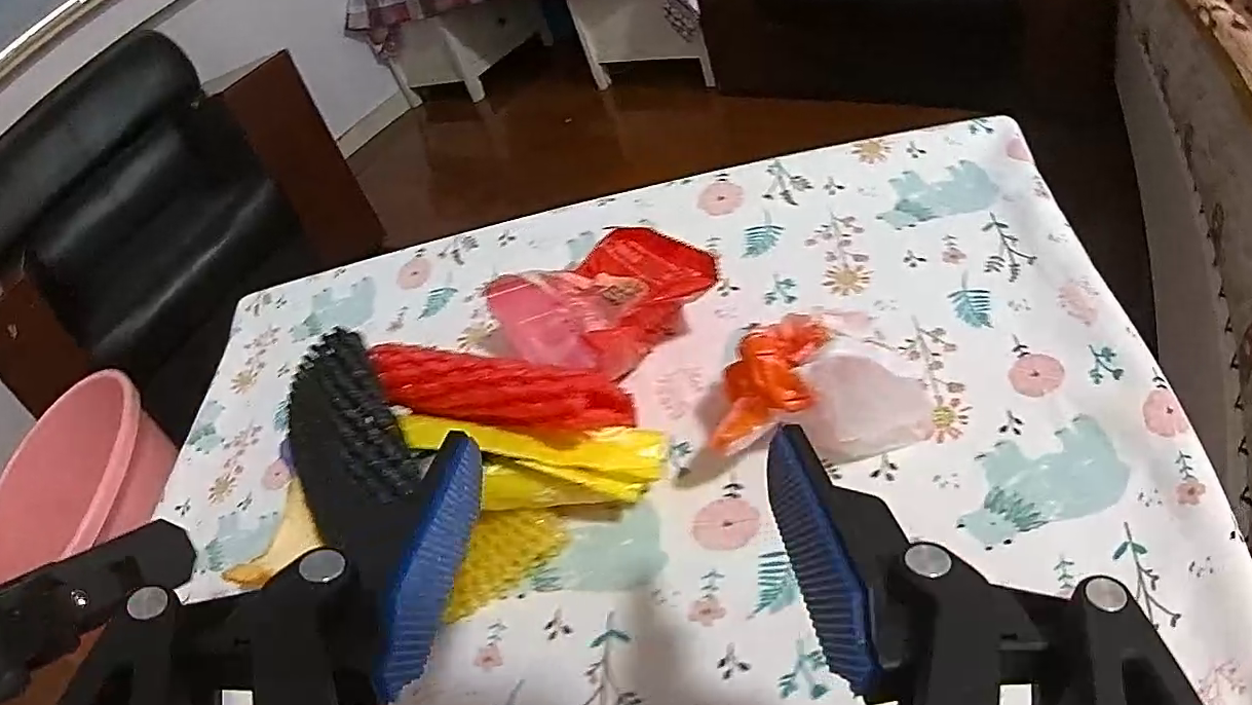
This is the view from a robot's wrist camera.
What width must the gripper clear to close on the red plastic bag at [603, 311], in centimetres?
9.5 cm
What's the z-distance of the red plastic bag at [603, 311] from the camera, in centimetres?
27.0 cm
